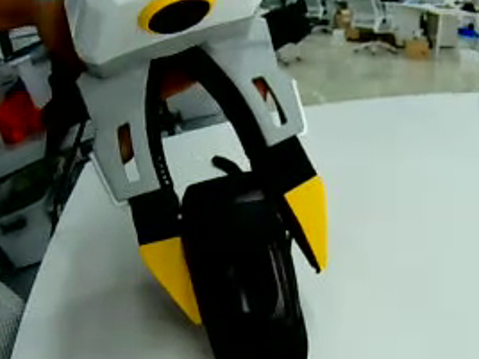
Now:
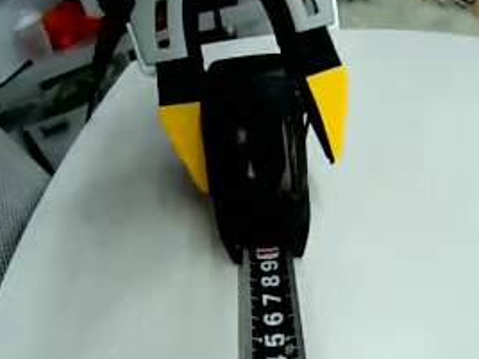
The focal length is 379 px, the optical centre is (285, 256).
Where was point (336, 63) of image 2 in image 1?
[311, 173]
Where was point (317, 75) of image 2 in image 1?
[294, 190]
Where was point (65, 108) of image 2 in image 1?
[20, 202]
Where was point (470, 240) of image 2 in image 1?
[457, 319]
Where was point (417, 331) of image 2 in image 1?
out of view
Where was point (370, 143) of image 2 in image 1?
[343, 234]
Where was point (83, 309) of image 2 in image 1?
out of view
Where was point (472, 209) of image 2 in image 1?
[453, 287]
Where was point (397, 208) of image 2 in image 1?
[382, 300]
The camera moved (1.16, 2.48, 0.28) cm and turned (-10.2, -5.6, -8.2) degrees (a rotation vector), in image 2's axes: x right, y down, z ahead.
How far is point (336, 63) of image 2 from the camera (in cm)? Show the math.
Same point in image 1: (311, 173)
Lens distortion: too large to triangulate
Estimated depth: about 17.1 cm
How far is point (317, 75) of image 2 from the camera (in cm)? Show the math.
Same point in image 1: (294, 190)
Lens distortion: too large to triangulate
Estimated depth: about 17.1 cm
